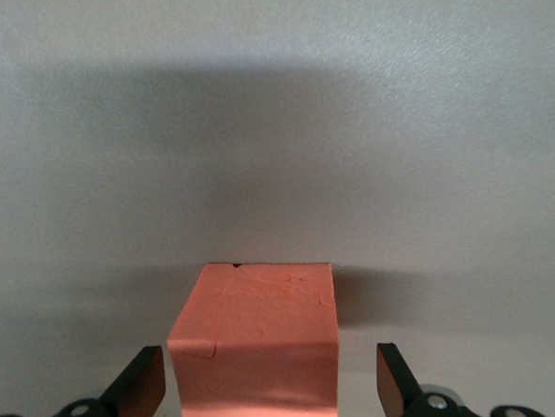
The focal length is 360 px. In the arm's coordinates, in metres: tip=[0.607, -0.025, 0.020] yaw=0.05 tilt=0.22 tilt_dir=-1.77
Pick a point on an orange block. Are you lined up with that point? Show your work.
Orange block: at (254, 337)
Spot straight below the gripper: (271, 353)
Error right in the image ≈ -0.003 m
Error up in the image ≈ 0.029 m
Image right, in the arm's axes = (cos(yaw), sin(yaw)) = (cos(0.05), sin(0.05)) = (0.999, 0.050)
Image up, in the arm's axes = (-sin(yaw), cos(yaw)) = (-0.050, 0.999)
Move = error right × image right + error up × image up = -0.003 × (0.999, 0.050) + 0.029 × (-0.050, 0.999) = (-0.004, 0.029) m
Goal = tip + move = (0.607, -0.025) + (-0.004, 0.029) = (0.603, 0.004) m
Length of the move = √((-0.004)² + 0.029²) = 0.029 m
Lined up (within 0.02 m)? 0.029 ≥ 0.02, so no
